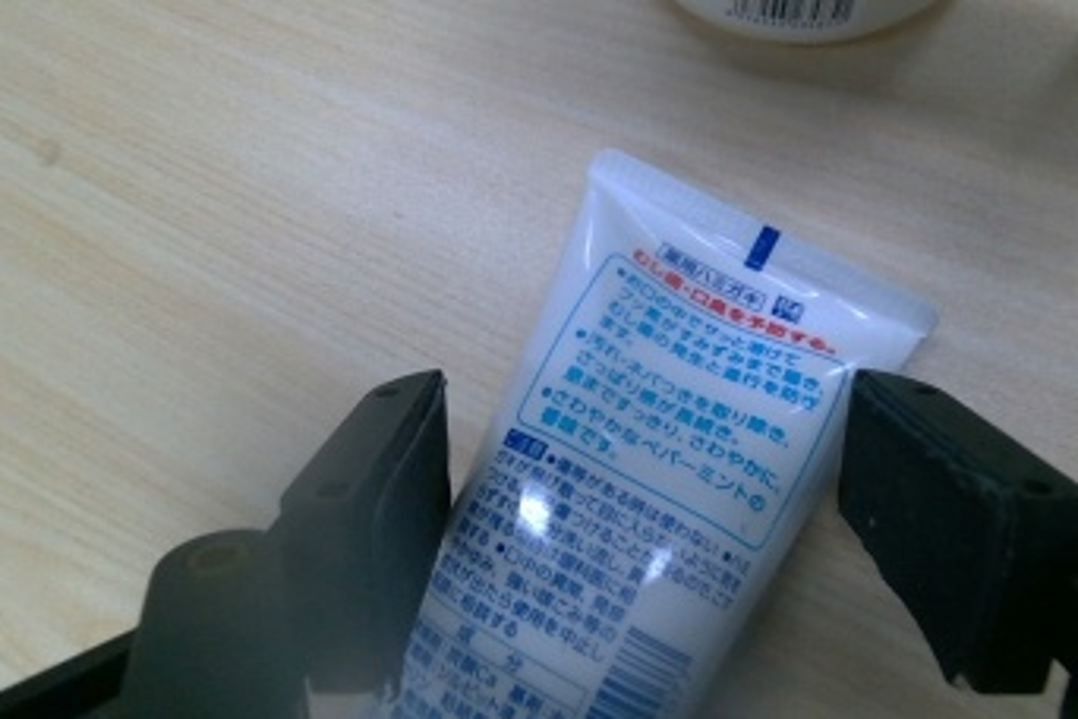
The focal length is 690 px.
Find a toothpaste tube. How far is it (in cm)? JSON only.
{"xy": [657, 458], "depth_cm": 9.8}
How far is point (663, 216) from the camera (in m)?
0.12
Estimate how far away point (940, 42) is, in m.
0.12
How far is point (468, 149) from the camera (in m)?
0.13
